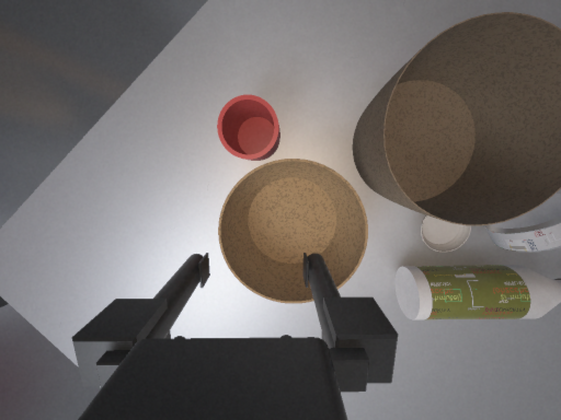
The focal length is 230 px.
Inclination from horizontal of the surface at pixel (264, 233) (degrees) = 0 degrees
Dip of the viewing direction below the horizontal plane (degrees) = 80 degrees
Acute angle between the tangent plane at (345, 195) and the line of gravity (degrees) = 13 degrees
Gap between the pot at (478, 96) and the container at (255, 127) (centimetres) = 9 cm
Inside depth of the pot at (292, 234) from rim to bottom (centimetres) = 7 cm
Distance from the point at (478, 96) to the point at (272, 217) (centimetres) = 30 cm
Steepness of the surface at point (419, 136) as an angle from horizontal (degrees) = 0 degrees
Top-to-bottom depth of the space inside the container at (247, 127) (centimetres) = 7 cm
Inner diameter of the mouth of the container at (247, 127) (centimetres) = 6 cm
